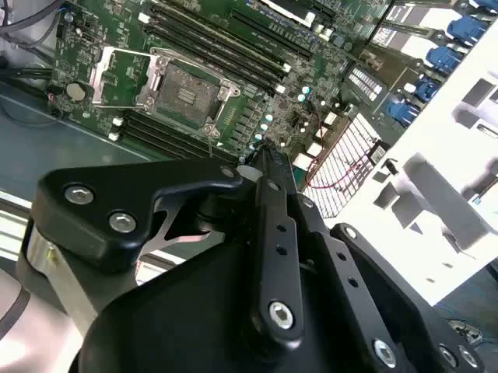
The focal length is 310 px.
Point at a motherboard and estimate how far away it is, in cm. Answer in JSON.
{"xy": [177, 79], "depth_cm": 33.1}
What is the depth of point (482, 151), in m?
0.38
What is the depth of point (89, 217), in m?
0.07
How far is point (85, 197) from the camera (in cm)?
7.6
